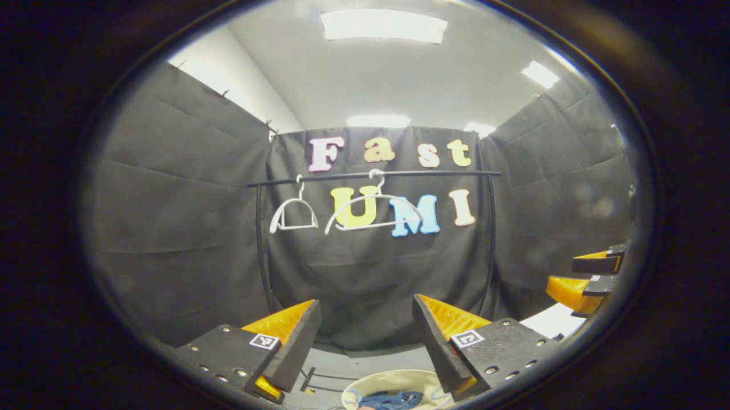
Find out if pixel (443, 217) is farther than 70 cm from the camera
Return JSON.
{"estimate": true}

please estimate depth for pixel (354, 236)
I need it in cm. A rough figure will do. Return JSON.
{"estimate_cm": 116}

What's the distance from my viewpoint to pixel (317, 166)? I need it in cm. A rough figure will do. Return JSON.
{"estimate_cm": 142}

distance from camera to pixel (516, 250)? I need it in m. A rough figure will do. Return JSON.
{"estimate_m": 0.96}

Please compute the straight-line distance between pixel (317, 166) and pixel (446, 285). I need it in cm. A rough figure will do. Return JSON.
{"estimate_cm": 140}

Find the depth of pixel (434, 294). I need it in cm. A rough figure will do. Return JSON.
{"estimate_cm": 102}

